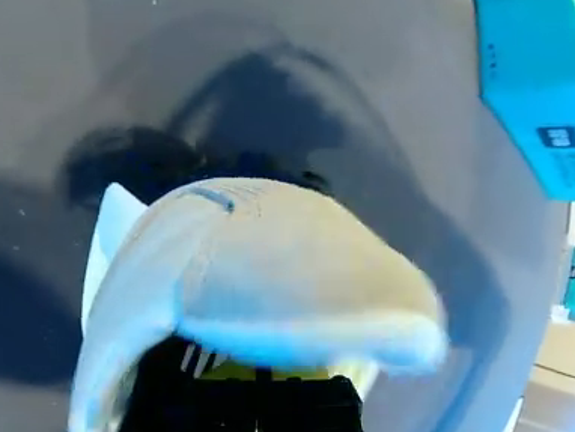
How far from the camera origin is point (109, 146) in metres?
0.120

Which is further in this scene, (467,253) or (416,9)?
(467,253)

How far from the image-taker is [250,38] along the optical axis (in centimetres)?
14.8

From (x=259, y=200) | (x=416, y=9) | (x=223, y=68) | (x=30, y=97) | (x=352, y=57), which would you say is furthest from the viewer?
(x=416, y=9)

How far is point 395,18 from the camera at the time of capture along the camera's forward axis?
203 mm

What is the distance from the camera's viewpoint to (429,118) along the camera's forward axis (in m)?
0.226

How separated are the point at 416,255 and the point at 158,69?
210mm

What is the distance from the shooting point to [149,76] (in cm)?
12.5

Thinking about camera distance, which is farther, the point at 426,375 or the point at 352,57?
the point at 426,375

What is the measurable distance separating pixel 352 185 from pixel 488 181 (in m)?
0.202

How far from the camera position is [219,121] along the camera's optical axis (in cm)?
14.4

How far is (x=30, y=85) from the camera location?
0.318 feet

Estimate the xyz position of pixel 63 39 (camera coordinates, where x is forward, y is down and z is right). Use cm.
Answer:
(10.2, -8.3, -10.0)

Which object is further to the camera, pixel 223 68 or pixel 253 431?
pixel 223 68

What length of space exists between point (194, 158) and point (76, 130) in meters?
0.057

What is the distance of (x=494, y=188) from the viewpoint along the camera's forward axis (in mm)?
298

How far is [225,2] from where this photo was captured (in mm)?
138

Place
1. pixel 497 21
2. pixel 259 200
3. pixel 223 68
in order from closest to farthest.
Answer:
pixel 259 200 → pixel 223 68 → pixel 497 21

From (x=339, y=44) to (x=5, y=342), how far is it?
249 millimetres

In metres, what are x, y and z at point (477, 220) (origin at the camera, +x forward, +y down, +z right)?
(0.279, 0.002, 0.193)

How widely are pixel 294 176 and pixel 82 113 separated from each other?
0.110 meters

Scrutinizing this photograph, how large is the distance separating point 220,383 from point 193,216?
0.165 feet

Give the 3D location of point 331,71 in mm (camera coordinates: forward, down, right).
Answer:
(175, -86, 27)
